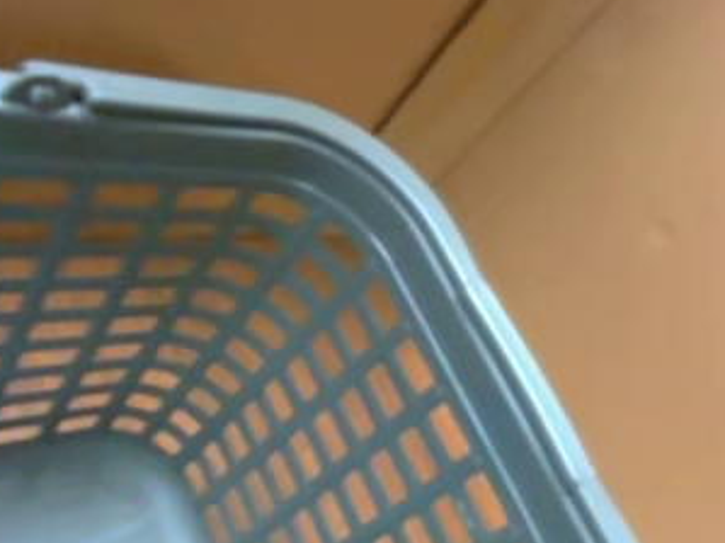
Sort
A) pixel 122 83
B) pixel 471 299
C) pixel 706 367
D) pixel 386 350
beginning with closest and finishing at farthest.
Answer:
1. pixel 122 83
2. pixel 471 299
3. pixel 386 350
4. pixel 706 367

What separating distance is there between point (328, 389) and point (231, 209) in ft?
0.331

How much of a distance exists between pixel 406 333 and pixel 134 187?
12.9 cm

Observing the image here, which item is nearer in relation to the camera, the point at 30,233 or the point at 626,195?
the point at 30,233

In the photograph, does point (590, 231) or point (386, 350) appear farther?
point (590, 231)

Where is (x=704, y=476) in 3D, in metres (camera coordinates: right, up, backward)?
(0.265, -0.159, -0.574)

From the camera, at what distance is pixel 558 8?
2.080ft

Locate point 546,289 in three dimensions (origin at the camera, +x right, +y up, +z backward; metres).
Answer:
(0.163, -0.016, -0.682)

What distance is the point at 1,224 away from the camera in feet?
1.016

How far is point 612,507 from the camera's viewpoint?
300mm

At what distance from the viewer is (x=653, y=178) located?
59.7 cm

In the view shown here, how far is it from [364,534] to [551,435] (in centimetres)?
11.8

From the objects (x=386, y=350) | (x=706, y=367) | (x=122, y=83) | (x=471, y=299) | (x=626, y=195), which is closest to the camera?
(x=122, y=83)

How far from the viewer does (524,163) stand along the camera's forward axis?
694 mm

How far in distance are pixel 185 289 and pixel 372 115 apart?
12.78 inches

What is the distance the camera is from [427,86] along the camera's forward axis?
66.9cm

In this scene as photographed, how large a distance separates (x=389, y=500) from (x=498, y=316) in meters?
0.104

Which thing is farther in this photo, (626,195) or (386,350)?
(626,195)

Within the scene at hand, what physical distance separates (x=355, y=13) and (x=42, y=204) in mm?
323

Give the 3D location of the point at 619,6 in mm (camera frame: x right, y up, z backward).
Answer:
(204, 210, -613)

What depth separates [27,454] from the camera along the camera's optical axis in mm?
450

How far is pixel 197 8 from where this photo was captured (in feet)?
1.687

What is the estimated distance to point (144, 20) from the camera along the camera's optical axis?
506 millimetres
